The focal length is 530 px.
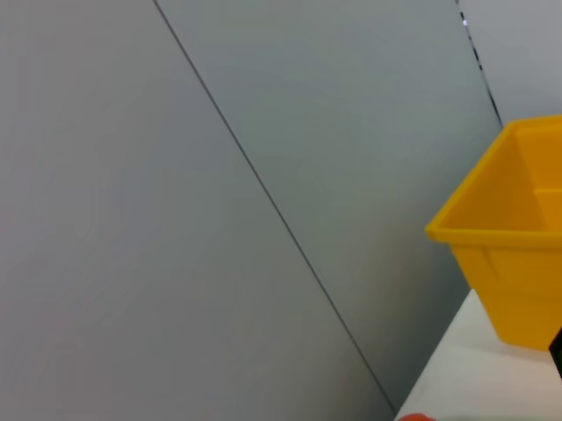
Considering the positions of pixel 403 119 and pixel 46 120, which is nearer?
pixel 46 120

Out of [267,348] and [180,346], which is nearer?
[180,346]

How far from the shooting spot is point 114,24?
322 millimetres

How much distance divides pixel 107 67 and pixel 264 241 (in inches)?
6.25

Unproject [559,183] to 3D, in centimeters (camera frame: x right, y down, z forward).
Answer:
(22.3, -2.3, 42.2)

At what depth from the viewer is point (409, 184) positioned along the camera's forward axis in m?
0.528

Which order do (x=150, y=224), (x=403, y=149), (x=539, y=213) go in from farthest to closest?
1. (x=403, y=149)
2. (x=539, y=213)
3. (x=150, y=224)

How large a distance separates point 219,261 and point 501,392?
21.3 centimetres

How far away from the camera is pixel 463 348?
1.375 ft

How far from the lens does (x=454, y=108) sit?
2.021ft

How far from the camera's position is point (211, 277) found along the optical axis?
0.355m

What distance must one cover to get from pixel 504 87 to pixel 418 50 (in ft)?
0.590

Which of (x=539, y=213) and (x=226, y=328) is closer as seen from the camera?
(x=226, y=328)

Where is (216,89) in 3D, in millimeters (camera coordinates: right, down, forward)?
(-40, -86, 373)

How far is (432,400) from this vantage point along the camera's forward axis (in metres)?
0.392

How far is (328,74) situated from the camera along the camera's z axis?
0.461 meters

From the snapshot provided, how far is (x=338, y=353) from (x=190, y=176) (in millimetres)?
194

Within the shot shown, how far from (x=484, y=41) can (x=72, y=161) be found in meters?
0.557

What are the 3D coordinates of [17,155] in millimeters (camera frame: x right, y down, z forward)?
(-132, -29, 278)

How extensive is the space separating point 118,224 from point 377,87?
0.302 metres

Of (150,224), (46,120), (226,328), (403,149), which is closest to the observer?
(46,120)

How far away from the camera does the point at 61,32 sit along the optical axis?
0.299 meters

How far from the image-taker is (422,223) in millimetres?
534
